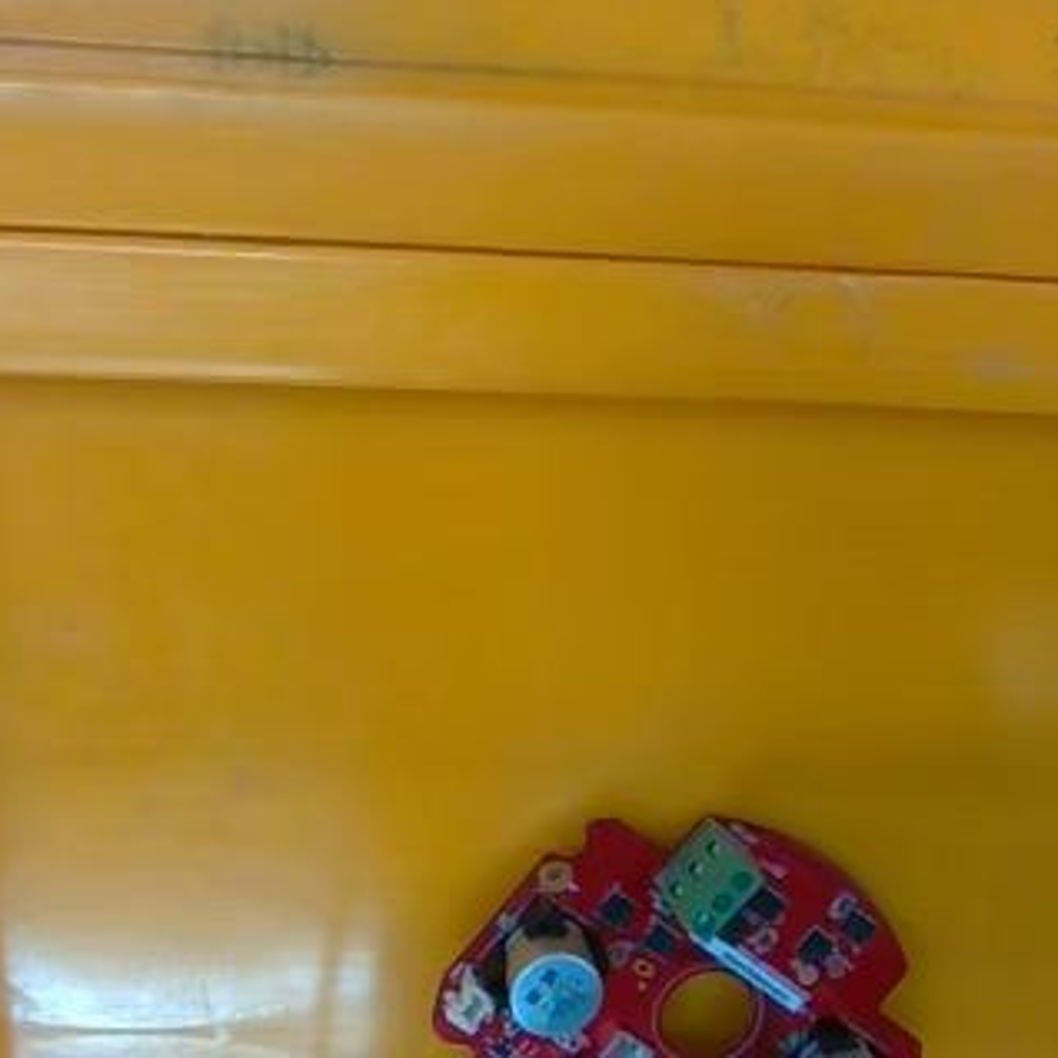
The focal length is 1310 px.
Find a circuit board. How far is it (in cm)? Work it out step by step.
Location: (677, 1036)
Edges: (447, 1038), (913, 1038)
Apparent size = 913 - 447 = 466 px
Real size ≈ 9.1 cm
Distance = focal length × real size / apparent size = 1310 × 9.1 / 466 = 25.6 cm
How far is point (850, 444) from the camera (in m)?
0.218
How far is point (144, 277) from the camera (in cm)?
13.8
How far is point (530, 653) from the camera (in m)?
0.226
